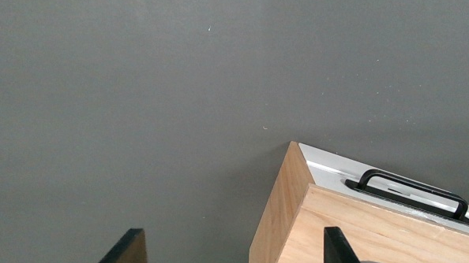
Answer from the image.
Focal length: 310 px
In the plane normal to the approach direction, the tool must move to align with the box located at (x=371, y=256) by 6 in right and 5 in down.
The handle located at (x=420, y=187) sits 14 in from the gripper's fingertips.
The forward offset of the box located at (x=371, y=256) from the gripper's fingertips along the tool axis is 9 in.
